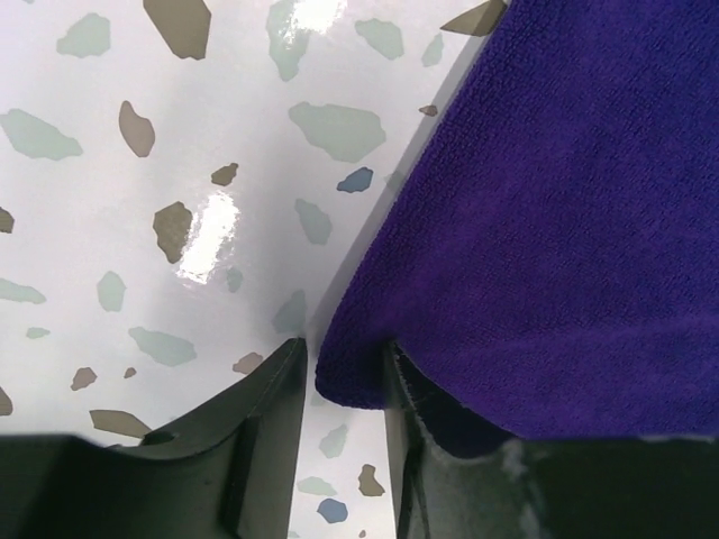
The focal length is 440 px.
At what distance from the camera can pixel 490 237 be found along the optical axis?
0.136 metres

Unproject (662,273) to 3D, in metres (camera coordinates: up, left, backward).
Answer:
(0.000, -0.100, -0.146)

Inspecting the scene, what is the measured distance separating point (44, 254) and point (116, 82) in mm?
56

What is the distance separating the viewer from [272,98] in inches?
4.67

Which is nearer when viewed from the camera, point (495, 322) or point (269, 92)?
point (269, 92)

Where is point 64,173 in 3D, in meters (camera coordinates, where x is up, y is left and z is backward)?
(0.028, 0.084, -0.121)

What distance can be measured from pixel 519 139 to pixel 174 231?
105 millimetres

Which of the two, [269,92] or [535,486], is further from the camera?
[269,92]

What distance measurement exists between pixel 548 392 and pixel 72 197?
16.9cm

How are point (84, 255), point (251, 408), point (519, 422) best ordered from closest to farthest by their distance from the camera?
1. point (251, 408)
2. point (84, 255)
3. point (519, 422)

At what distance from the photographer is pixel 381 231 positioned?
133mm

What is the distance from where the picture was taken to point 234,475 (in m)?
0.062

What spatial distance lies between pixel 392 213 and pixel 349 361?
52 millimetres

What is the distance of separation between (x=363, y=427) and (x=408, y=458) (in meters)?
0.111

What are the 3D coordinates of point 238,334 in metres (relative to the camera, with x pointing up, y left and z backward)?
(-0.020, 0.043, -0.147)

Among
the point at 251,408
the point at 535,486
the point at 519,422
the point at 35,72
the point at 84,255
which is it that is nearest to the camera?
the point at 535,486

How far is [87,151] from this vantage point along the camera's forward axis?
0.119 metres

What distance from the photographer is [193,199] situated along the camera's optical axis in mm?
127

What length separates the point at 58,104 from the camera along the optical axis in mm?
114

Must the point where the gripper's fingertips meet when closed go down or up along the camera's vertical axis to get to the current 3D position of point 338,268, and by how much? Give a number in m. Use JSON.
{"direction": "up", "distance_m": 0.026}

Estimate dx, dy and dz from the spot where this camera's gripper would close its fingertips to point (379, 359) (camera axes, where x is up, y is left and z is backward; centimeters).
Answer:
(-0.5, -1.2, -0.2)

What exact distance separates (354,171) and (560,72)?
0.063 meters

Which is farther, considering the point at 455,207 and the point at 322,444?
the point at 322,444

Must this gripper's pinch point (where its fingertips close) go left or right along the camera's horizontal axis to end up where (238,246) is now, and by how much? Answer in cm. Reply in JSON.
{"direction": "left", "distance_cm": 3.1}

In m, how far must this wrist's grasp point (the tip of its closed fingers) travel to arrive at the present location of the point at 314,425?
0.039

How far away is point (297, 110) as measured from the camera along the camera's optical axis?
12.1 centimetres

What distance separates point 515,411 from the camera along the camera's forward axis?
16.3cm
